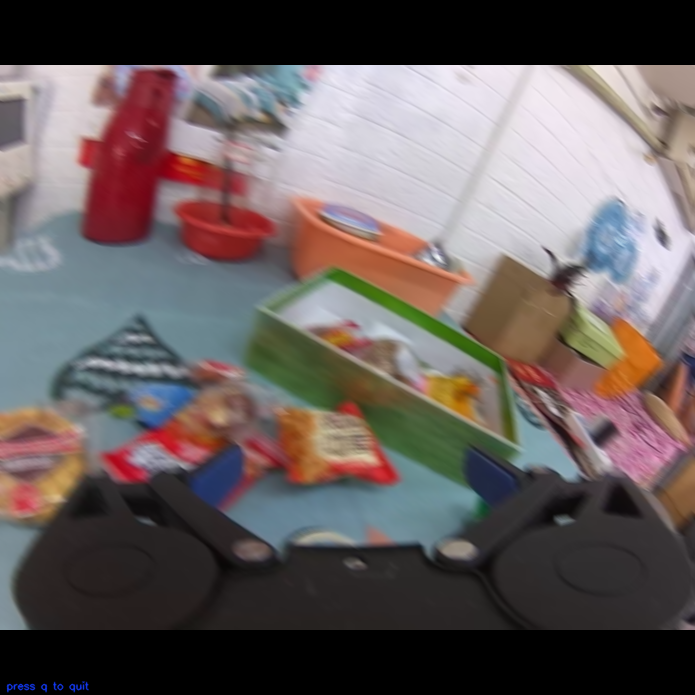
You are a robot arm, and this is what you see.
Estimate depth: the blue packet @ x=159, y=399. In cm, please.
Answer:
22.6
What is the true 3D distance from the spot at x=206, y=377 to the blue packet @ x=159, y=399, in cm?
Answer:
6.7
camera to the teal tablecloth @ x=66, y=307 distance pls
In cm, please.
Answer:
29.5
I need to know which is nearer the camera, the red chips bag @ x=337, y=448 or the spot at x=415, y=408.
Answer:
red chips bag @ x=337, y=448
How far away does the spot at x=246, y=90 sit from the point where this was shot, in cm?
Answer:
47.6
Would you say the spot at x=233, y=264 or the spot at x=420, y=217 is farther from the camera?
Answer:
spot at x=420, y=217
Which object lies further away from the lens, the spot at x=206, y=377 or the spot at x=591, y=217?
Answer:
spot at x=591, y=217
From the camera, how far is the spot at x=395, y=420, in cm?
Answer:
31.0
